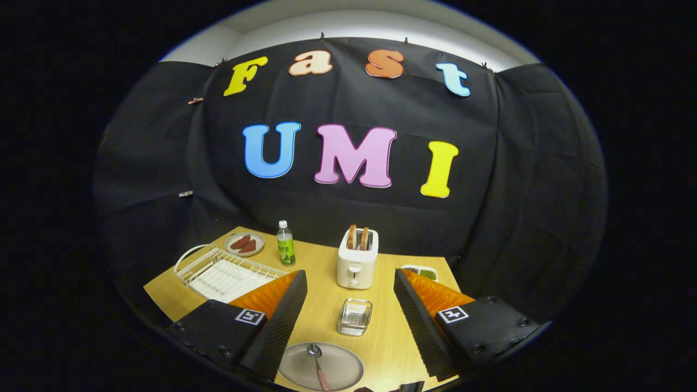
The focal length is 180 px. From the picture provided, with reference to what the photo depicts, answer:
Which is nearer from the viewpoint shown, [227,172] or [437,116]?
[437,116]

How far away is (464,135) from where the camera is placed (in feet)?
2.250

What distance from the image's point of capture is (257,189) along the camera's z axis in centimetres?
81.7

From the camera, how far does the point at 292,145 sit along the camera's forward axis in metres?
0.744

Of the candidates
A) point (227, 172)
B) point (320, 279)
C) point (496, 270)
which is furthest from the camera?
point (227, 172)

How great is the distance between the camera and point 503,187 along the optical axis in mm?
652

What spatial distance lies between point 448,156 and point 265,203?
93.9 cm

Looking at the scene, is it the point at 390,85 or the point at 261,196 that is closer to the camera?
the point at 390,85

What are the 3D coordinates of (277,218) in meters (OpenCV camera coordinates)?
(-0.386, 0.088, 0.859)

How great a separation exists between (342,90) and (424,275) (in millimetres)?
940

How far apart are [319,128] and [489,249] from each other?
1.080 metres

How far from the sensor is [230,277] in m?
0.463

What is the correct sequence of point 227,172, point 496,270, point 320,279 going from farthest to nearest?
point 227,172, point 496,270, point 320,279

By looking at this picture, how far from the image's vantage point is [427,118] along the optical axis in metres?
0.676

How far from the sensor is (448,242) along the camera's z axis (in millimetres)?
868

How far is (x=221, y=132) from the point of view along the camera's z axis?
72.0cm

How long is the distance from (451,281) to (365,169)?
642 millimetres

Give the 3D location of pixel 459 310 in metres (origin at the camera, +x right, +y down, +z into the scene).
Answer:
(0.055, 0.063, 0.063)

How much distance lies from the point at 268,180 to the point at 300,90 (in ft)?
1.737

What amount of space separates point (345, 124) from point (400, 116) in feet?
0.816

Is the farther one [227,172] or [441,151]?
[227,172]

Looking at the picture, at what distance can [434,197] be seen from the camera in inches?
31.22

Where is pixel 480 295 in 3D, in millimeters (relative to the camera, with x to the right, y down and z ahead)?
(701, 580, 654)
